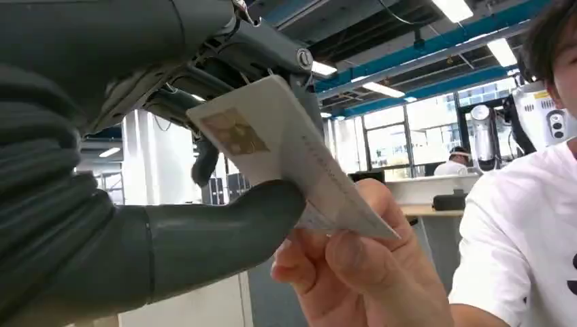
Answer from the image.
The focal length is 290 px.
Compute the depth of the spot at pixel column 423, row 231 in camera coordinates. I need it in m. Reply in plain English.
It's 2.34m away.
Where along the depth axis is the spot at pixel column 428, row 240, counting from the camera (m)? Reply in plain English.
The spot at pixel column 428, row 240 sits about 2.31m away.
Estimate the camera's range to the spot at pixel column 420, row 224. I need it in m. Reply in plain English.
Estimated at 2.38m.
